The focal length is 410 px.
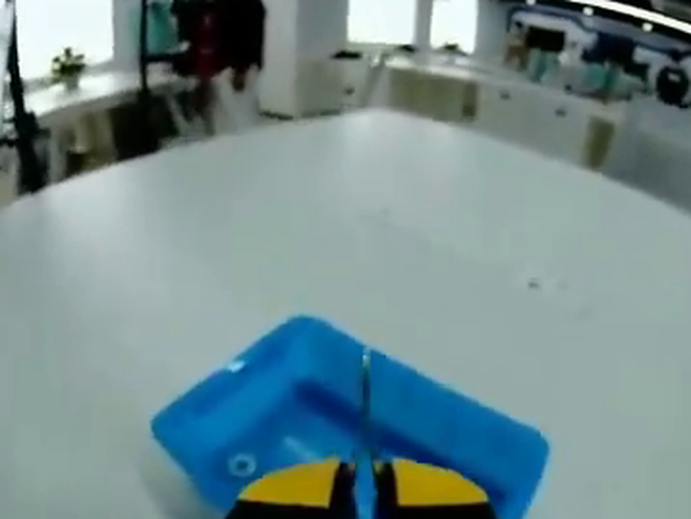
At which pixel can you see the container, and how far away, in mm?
(317, 394), 259 mm

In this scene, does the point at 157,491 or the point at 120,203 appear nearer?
the point at 157,491

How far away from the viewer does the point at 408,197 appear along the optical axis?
0.56 m

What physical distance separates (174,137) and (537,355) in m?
2.33

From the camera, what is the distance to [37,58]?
105.85 inches

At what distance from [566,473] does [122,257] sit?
447mm

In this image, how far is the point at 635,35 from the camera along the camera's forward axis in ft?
11.75

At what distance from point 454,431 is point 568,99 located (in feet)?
8.25

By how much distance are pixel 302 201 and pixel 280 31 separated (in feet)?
12.08

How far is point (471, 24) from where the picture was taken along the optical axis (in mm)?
5215

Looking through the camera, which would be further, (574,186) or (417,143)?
(417,143)

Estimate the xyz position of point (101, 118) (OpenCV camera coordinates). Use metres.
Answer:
(-1.681, -0.963, 2.335)

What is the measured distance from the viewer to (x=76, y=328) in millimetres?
296

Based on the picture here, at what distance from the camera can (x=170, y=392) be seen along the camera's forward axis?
25.6 centimetres

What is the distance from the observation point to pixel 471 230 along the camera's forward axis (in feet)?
1.60

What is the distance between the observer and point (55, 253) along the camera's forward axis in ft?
1.29

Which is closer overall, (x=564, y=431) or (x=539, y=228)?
(x=564, y=431)

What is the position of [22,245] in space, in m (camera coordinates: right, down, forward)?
(-0.416, -0.018, 0.407)
